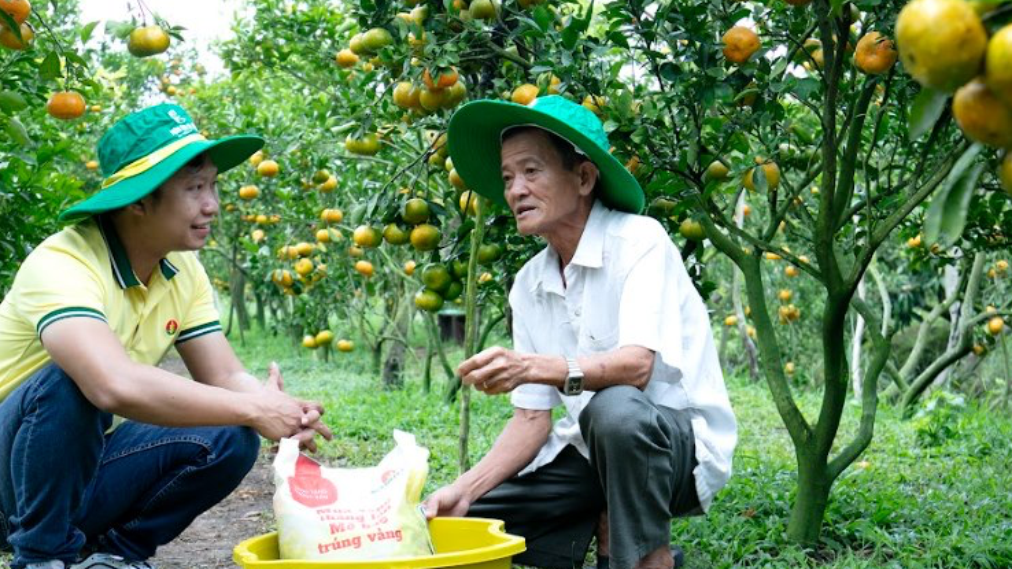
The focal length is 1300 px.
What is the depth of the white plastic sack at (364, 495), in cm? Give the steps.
Endpoints: (273, 495), (422, 495)
Actual span ≈ 29.6 cm
Span in the image = 422 − 273 = 149 px
Distance from the camera = focal length × actual span ÷ span in the image = 1300 × 29.6 ÷ 149 = 258.3 cm
